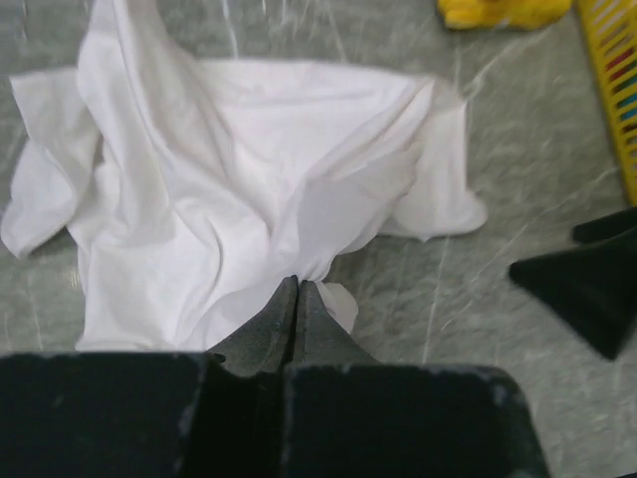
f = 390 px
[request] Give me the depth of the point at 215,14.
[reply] 15.4 in
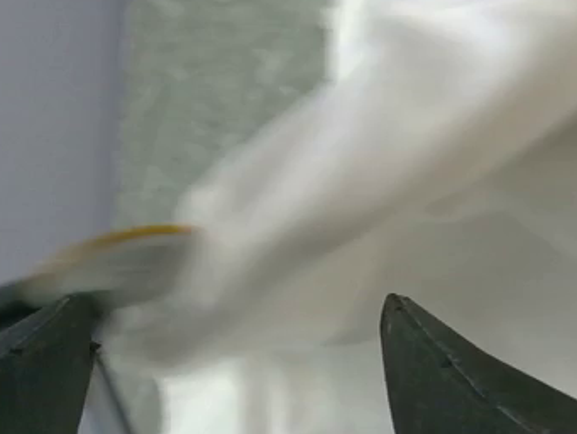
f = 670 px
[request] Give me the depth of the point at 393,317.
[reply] 5.5 in
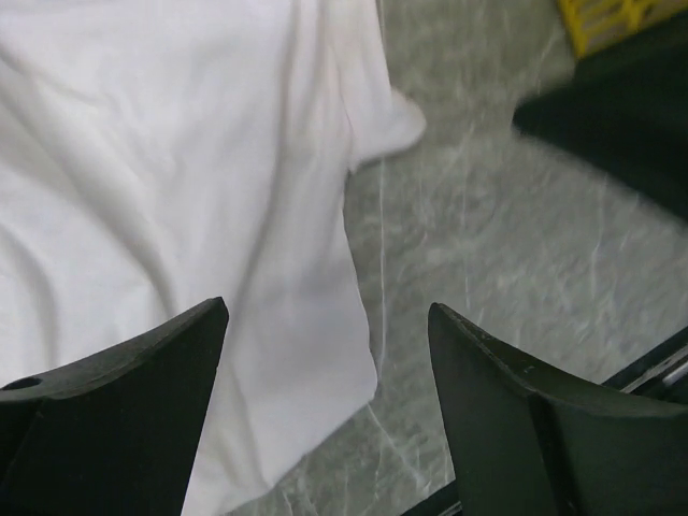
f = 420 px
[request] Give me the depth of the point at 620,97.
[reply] 5.2 in
